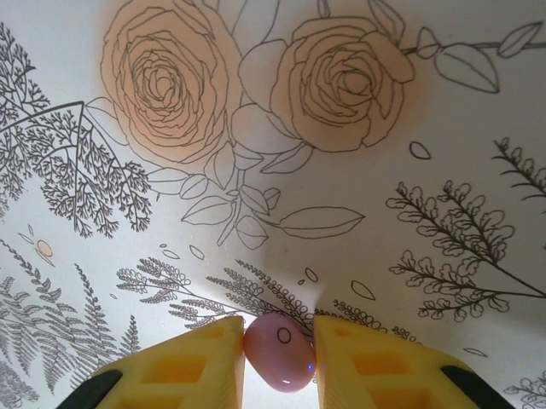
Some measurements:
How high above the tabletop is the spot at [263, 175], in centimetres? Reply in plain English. Measured up from the tabletop, the spot at [263, 175] is at 0.0 centimetres.
